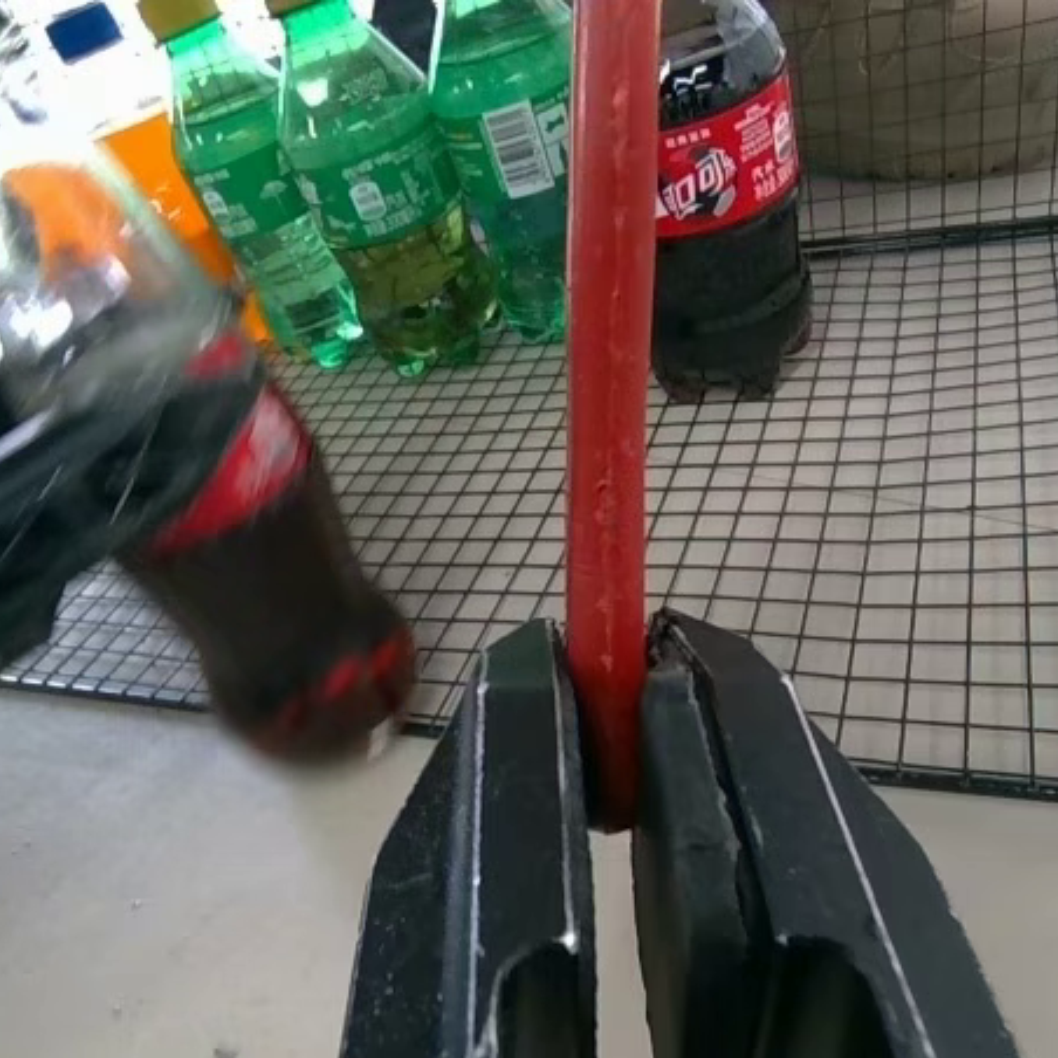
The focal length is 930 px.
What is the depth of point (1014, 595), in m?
0.22
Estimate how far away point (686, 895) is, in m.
0.06
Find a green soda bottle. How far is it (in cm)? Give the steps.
Location: (363, 146)
Endpoints: (311, 201), (445, 153)
Apparent size = sqrt((445 - 311)^2 + (201 - 153)^2) = 142 px
Actual size ≈ 5.3 cm
Distance from the camera = focal length * actual size / apparent size = 930 * 5.3 / 142 = 34.7 cm
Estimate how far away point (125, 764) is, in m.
0.27
